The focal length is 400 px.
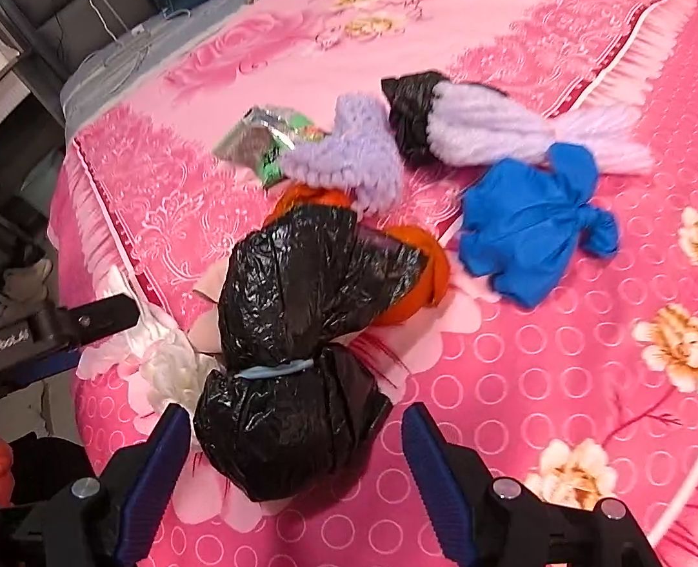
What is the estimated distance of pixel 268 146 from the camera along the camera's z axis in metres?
0.295

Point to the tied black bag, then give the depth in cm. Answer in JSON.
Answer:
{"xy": [302, 353], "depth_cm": 14.7}

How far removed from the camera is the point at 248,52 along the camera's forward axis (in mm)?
522

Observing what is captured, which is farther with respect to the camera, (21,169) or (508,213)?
(21,169)

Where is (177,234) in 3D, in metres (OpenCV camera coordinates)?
(-0.135, -0.041, 0.295)

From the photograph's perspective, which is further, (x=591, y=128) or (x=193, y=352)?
(x=591, y=128)

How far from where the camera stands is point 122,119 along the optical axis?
552mm

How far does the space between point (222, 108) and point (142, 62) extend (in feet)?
2.259

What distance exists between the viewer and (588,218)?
17.7 centimetres

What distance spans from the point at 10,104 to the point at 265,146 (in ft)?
4.793

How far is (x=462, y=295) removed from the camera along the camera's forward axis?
7.56 inches

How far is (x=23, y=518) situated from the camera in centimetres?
5.4

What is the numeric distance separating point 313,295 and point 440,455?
0.268 ft

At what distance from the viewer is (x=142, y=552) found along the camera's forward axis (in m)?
0.062

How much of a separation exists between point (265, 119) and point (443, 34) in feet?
0.812

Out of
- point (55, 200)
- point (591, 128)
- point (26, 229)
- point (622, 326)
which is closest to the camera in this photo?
point (622, 326)

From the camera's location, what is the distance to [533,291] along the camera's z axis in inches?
6.74

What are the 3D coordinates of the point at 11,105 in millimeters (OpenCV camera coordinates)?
(-1217, -706, 964)
